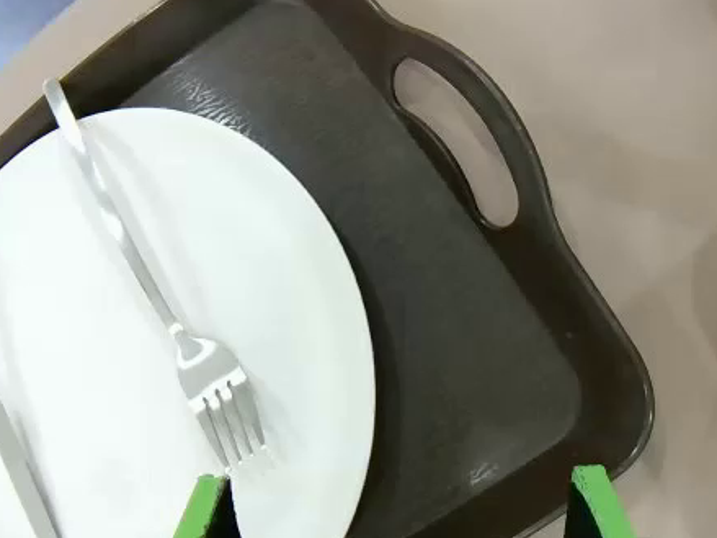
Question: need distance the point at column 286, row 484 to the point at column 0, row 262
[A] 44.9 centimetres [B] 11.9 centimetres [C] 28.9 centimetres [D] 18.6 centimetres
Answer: D

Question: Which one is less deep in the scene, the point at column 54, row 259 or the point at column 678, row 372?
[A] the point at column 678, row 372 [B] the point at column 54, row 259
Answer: A

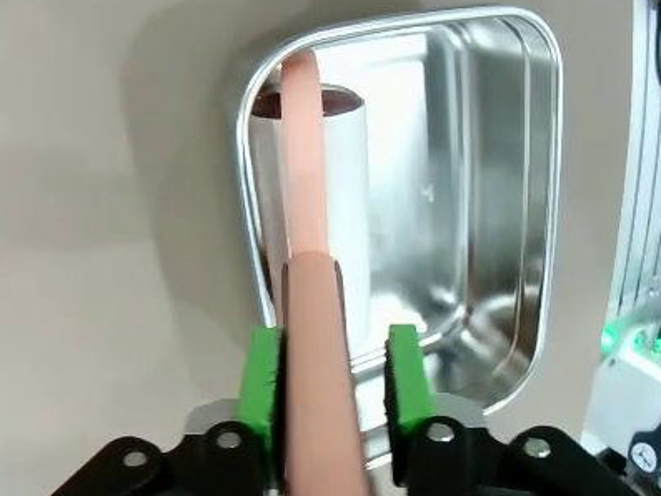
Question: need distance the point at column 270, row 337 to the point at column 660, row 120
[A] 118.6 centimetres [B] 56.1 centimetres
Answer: B

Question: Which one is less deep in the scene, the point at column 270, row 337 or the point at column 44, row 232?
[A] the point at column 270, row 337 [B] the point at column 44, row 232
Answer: A

